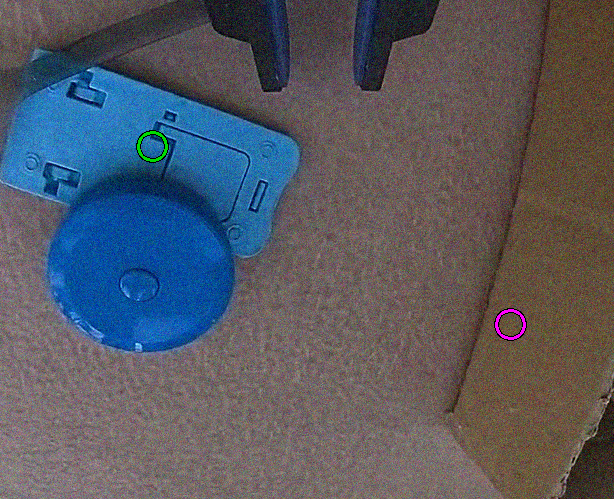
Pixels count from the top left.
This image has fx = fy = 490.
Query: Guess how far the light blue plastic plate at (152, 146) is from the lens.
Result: 0.118 metres
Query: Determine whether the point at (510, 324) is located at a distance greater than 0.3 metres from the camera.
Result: nope
